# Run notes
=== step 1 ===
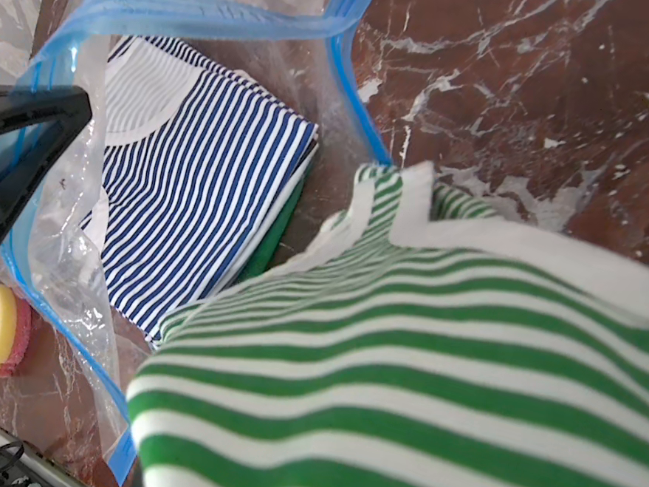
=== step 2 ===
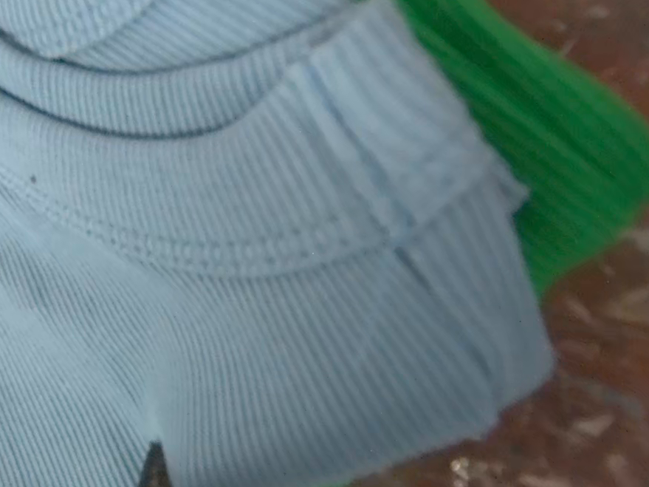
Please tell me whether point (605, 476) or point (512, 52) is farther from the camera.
Point (605, 476)
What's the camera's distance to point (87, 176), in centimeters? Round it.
~8 cm
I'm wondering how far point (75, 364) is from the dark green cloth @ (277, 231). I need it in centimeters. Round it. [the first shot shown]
~27 cm
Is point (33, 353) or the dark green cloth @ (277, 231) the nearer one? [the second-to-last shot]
The dark green cloth @ (277, 231)
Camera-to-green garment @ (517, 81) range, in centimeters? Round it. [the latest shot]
~7 cm
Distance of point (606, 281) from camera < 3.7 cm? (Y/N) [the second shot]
N
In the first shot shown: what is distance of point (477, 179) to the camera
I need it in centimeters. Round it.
~34 cm
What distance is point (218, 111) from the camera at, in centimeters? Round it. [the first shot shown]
~39 cm
